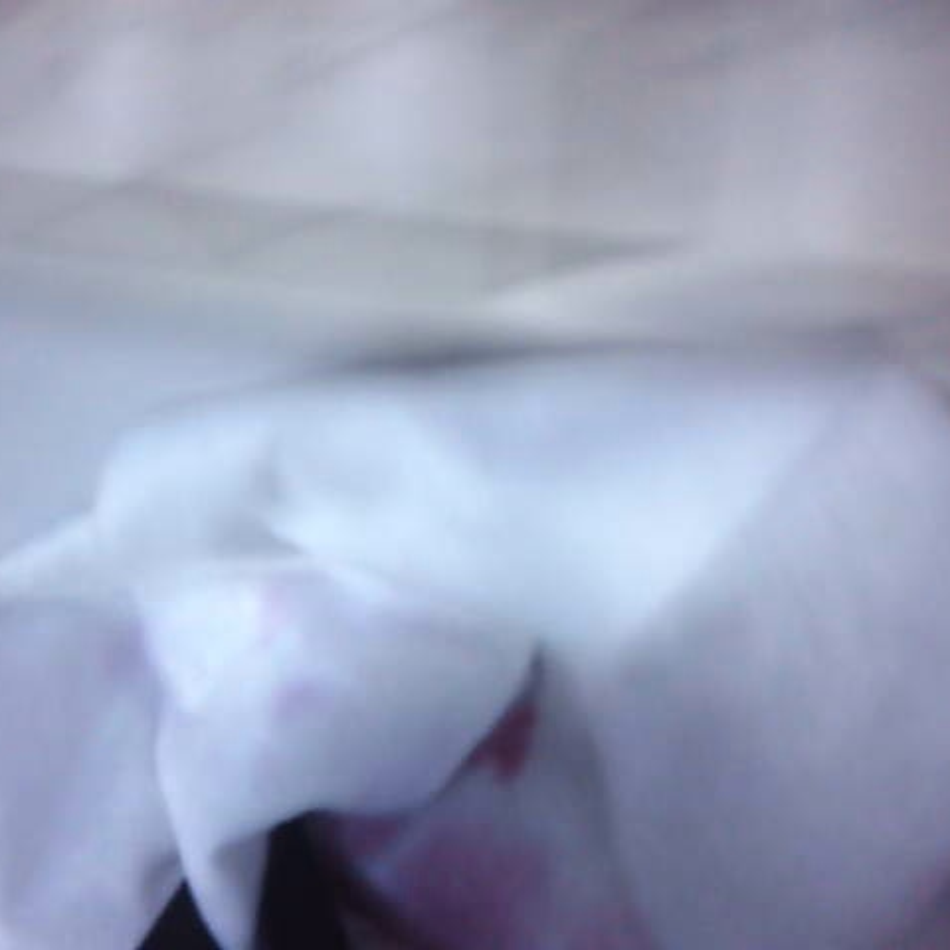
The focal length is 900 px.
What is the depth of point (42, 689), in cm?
12.1
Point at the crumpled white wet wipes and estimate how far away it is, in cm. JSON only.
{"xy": [355, 596], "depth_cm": 11.3}
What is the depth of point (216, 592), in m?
0.115
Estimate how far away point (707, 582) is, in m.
0.113
